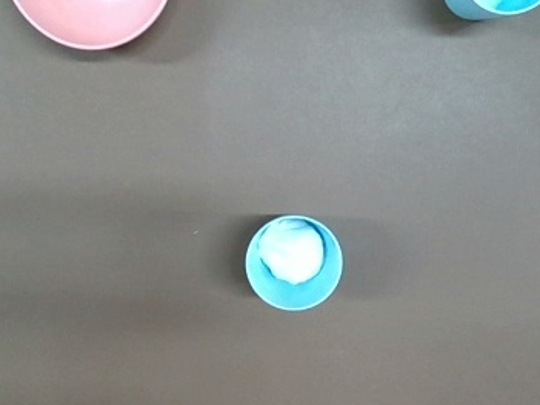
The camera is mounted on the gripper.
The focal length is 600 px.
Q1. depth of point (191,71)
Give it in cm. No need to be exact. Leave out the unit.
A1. 53

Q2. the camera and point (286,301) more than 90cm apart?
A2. no

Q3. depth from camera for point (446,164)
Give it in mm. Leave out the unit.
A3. 538

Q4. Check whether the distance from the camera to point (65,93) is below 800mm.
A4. yes

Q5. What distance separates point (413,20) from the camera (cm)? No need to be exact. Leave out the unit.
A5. 52

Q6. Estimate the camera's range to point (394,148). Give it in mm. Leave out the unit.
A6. 536

